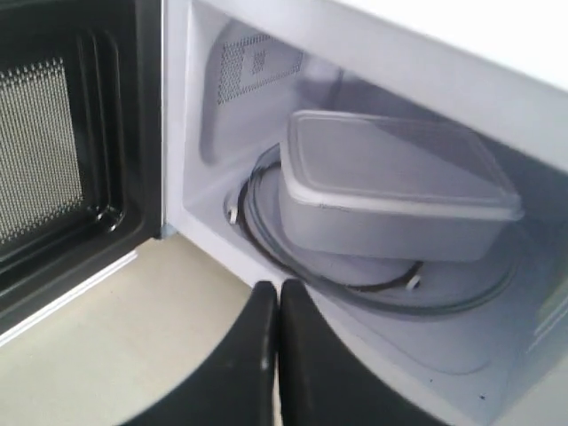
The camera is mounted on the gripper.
Between point [59, 294] and point [441, 41], the one closer to the camera is point [441, 41].
The estimated distance from point [59, 294] to point [44, 238] is 1.9 in.
Comparing point [63, 21] with point [403, 177], the nearer to the camera is point [63, 21].
The distance from the camera to point [548, 393] is 9.3 in.
